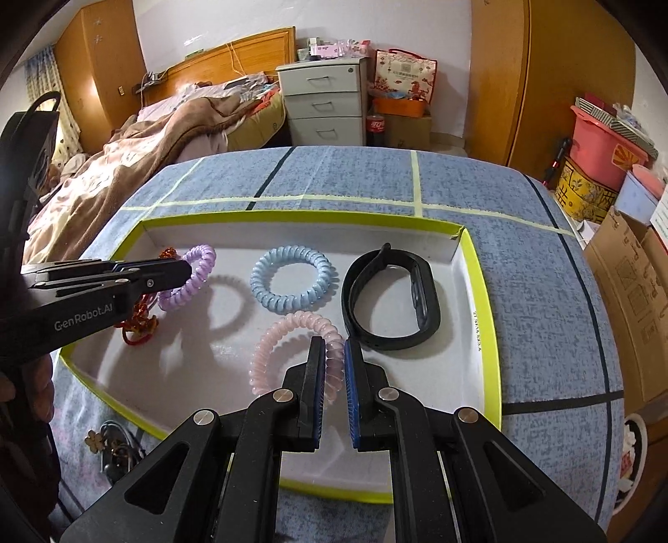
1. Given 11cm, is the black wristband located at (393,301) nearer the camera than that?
No
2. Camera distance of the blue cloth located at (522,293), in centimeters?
14.6cm
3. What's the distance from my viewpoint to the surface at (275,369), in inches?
5.2in
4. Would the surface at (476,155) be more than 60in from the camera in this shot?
No
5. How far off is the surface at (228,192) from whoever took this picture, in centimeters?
25.4cm
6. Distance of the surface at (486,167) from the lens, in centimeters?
25.1cm
